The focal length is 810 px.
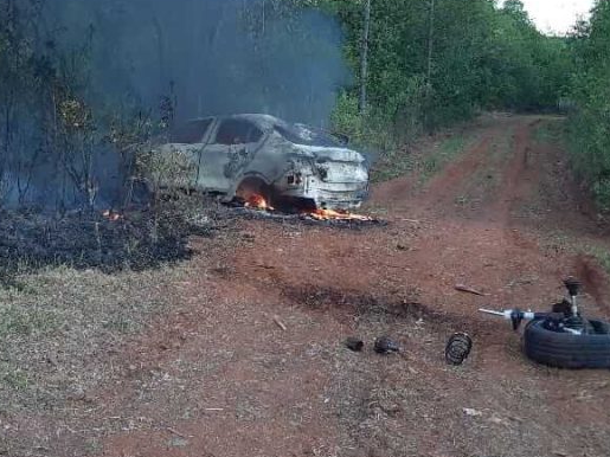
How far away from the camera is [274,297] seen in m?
7.45

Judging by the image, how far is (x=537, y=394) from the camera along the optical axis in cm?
546

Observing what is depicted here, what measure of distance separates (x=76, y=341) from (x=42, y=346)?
0.88 ft

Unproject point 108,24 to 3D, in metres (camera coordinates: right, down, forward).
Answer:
(-3.94, -4.09, 15.59)

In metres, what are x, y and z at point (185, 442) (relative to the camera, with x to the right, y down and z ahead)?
(-0.63, 1.11, 4.28)

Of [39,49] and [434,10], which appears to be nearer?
[39,49]

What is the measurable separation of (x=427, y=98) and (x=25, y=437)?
26129mm

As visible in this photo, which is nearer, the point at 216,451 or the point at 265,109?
the point at 216,451

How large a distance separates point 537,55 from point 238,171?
37674 mm

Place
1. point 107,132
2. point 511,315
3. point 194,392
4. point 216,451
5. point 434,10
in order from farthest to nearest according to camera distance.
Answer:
point 434,10
point 107,132
point 511,315
point 194,392
point 216,451

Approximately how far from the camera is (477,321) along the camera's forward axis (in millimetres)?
7011

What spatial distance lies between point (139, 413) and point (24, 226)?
4.92m

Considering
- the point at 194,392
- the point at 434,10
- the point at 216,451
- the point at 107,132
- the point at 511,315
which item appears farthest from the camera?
the point at 434,10

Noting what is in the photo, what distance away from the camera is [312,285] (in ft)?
25.6

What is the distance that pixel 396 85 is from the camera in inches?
1017

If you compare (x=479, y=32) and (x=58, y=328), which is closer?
(x=58, y=328)

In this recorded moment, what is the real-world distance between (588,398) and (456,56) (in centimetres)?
2682

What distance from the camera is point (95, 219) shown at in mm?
9577

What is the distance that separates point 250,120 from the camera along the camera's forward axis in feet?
37.2

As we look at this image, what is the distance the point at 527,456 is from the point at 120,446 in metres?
2.14

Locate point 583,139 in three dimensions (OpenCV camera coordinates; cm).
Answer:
(551, -181, 1646)

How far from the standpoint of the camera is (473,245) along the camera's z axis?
1039 cm

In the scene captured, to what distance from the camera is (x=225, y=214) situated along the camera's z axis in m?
10.8
